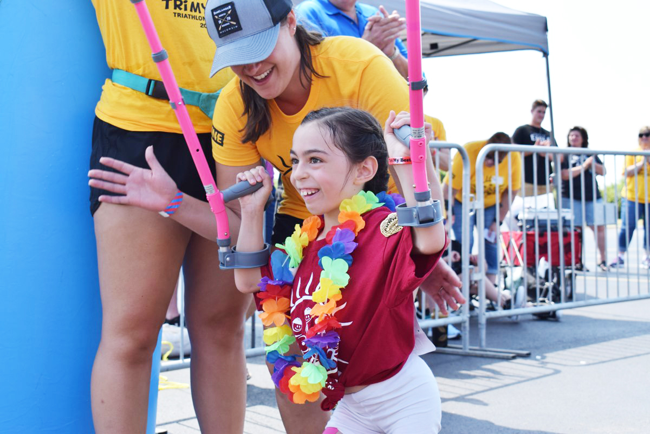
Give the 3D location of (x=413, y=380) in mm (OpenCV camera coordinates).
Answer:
(234, 432, 1778)

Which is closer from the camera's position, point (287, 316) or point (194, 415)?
point (287, 316)

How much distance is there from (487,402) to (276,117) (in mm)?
2132

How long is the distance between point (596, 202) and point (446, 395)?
11.0ft

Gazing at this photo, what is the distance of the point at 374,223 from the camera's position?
1.80 m

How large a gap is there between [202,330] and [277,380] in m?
0.43

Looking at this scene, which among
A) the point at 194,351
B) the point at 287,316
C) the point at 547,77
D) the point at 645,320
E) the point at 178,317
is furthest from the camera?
the point at 547,77

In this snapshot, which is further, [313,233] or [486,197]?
[486,197]

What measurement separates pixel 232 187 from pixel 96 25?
731mm

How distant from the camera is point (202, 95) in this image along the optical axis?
214 cm

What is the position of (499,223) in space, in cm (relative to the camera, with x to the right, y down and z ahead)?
(139, 5, 535)

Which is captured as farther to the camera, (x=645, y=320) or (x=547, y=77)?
(x=547, y=77)

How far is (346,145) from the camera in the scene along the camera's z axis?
1876 millimetres

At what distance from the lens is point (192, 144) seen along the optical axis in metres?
1.79

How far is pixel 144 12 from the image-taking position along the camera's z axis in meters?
1.64

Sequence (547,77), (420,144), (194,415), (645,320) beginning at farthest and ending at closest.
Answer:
1. (547,77)
2. (645,320)
3. (194,415)
4. (420,144)

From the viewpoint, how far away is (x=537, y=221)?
18.1 ft

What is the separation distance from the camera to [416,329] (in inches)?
75.0

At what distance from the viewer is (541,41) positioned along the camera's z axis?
7.50 metres

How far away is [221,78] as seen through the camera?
87.7 inches

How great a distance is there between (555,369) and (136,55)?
3.19m

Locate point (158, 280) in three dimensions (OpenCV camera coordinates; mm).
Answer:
(-500, 189, 2018)

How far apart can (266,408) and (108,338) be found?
1.65 m
